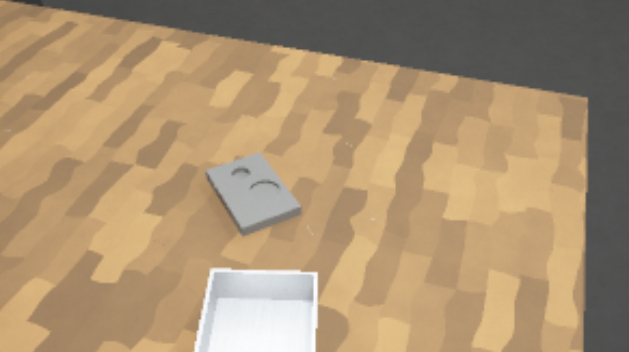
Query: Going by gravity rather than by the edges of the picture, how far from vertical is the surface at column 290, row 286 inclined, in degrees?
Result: 1°
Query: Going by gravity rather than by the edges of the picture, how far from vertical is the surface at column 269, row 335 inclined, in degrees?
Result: 90°
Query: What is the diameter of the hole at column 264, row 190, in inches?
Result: 1.0 inches
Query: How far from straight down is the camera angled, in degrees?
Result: 49°
